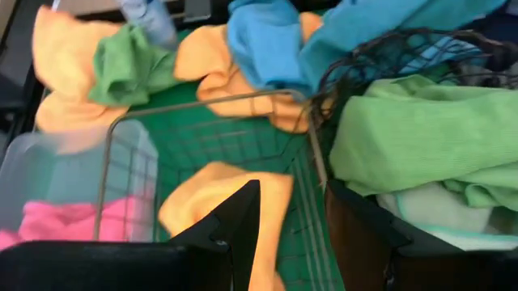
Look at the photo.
Operator: If the gripper is at the image centre, which way, right or left, must it move in the image to get away from the lime green towel @ x=133, y=65?
Robot: right
Operator: If x were measured rightward from the left edge, which of the lime green towel @ x=133, y=65 and the image centre would have the higher x, the object or the centre?
Robot: the centre
